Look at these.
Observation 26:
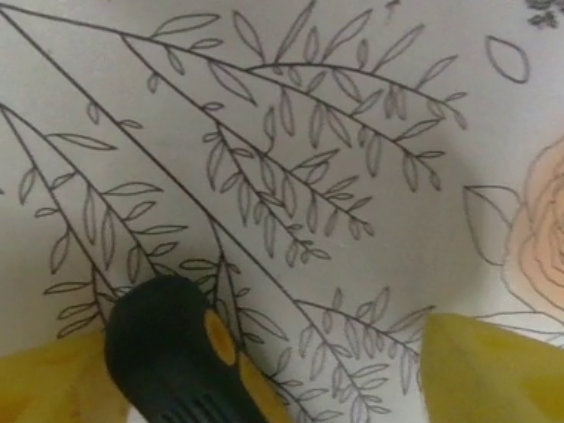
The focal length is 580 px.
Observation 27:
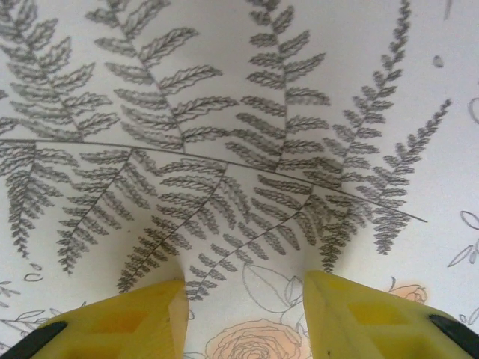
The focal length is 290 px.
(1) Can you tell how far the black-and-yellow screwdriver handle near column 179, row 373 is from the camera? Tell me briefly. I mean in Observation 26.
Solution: About 3.0 in.
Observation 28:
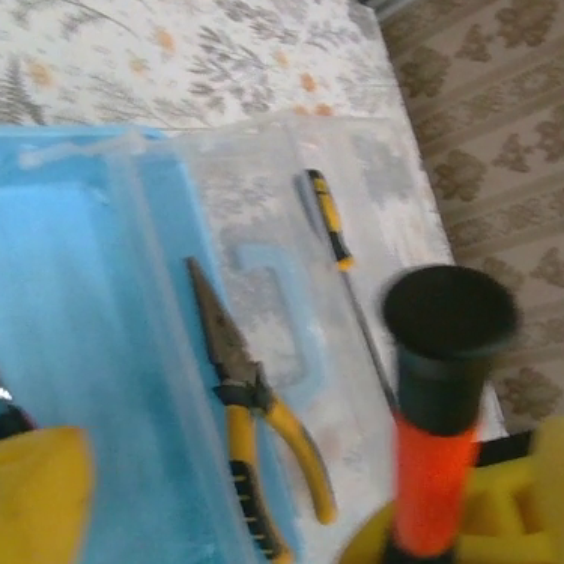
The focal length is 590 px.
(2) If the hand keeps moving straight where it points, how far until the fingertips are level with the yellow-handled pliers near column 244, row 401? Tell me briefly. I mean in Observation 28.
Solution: I'd say 6.3 in.
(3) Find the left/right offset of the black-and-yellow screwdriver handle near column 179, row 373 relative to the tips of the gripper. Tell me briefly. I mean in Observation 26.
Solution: Maybe 0.5 in left.
